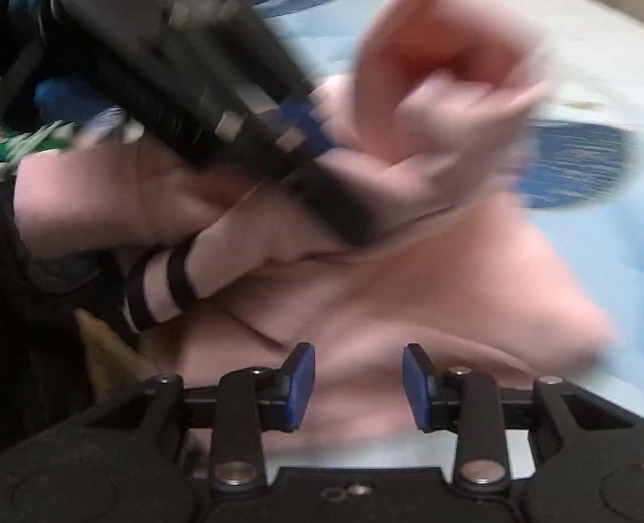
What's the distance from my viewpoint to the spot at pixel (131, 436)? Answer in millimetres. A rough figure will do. 65 millimetres
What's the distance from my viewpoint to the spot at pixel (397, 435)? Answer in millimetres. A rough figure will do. 210 millimetres
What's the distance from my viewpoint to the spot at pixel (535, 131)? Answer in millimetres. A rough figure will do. 339 millimetres
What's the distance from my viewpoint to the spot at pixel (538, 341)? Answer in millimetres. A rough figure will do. 194 millimetres
